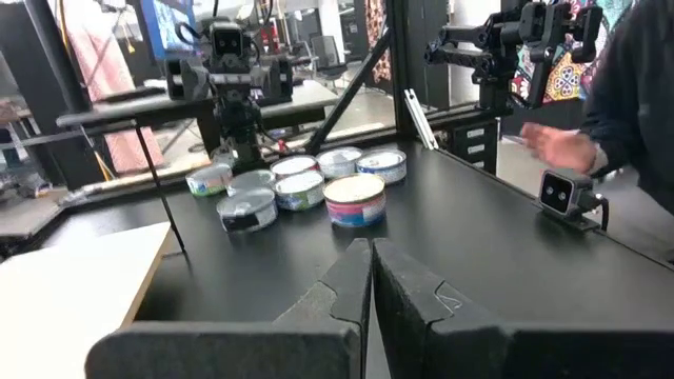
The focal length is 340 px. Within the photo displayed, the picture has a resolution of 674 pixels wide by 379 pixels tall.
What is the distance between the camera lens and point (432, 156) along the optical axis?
0.643 meters

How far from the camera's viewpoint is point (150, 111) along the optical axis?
953 mm

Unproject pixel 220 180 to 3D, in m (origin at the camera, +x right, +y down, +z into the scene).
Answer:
(-0.226, -0.023, 0.644)

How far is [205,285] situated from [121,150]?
155.15 inches

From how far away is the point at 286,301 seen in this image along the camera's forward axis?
346 millimetres

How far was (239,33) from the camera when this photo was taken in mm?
526

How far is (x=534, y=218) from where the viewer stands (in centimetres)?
41.1

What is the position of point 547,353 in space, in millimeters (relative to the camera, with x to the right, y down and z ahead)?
(22, 17, 35)

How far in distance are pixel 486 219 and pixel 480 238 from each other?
45 millimetres

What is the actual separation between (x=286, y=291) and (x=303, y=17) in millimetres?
4699

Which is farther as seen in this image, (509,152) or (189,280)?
(509,152)

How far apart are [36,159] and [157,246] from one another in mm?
4495

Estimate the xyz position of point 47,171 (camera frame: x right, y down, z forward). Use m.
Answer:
(-3.194, -0.239, 3.690)

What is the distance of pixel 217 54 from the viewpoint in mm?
535

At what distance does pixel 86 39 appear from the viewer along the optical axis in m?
2.890

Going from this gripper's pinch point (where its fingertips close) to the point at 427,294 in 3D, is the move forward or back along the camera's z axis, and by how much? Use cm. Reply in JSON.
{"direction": "back", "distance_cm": 4.1}

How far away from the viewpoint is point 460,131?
80.2cm

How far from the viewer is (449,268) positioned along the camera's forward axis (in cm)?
35.1

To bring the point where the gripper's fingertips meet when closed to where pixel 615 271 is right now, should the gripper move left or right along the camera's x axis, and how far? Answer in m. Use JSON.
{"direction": "right", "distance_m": 0.246}

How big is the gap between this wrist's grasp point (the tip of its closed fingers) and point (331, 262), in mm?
292

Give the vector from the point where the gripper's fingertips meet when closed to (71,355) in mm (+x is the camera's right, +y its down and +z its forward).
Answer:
(-216, 105, 149)

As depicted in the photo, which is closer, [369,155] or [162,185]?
[369,155]

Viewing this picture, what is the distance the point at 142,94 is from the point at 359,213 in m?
1.083

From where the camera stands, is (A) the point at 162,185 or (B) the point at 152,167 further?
(A) the point at 162,185

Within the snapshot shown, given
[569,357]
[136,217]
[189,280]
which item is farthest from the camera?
[136,217]

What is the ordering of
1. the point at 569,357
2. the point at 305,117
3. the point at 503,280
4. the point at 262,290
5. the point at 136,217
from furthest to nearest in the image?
the point at 305,117 → the point at 136,217 → the point at 262,290 → the point at 503,280 → the point at 569,357

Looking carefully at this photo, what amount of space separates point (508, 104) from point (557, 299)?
0.646m
